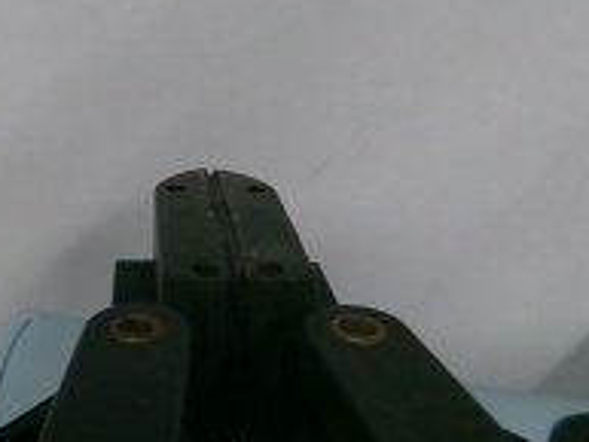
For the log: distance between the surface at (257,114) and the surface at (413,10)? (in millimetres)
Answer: 40 millimetres.
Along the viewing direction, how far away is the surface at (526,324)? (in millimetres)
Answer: 130 millimetres.
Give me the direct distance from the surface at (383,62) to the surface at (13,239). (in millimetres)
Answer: 83 millimetres.
